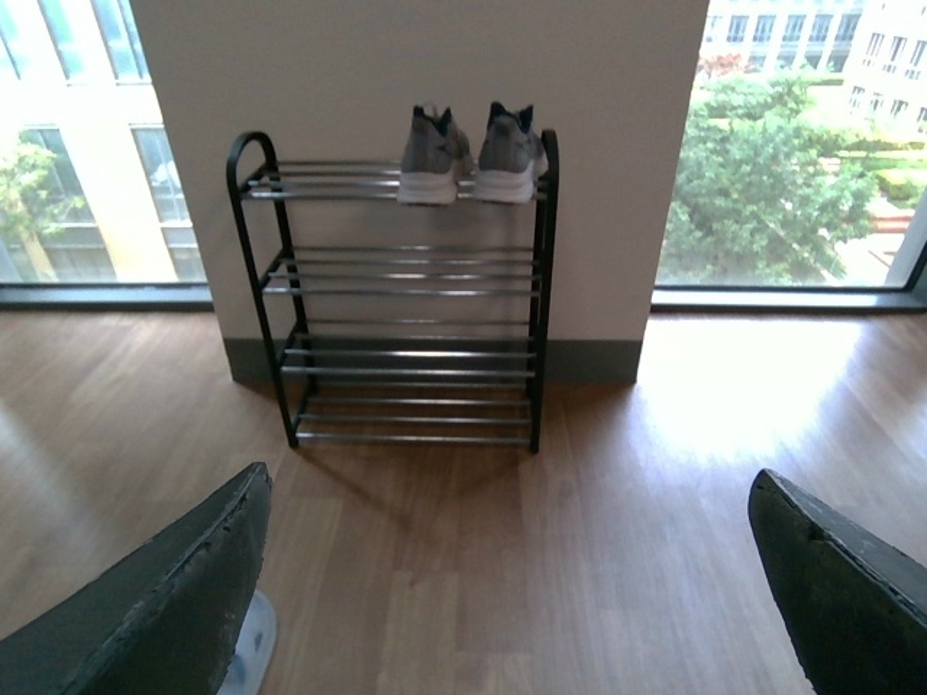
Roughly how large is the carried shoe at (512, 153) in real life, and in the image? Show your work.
Real span ≈ 11.1 cm
Opposite edges: (507, 202), (518, 111)
Span in the image = √((518 − 507)² + (202 − 111)²) = 92 px
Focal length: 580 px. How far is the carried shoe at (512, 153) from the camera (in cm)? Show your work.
Distance = focal length × real span ÷ span in the image = 580 × 11.1 ÷ 92 = 70.0 cm
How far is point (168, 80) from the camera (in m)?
0.915
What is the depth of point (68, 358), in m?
1.272
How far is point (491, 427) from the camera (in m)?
1.068
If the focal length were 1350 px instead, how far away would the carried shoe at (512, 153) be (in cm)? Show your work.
Distance = focal length × real span ÷ span in the image = 1350 × 11.1 ÷ 92 = 162.9 cm
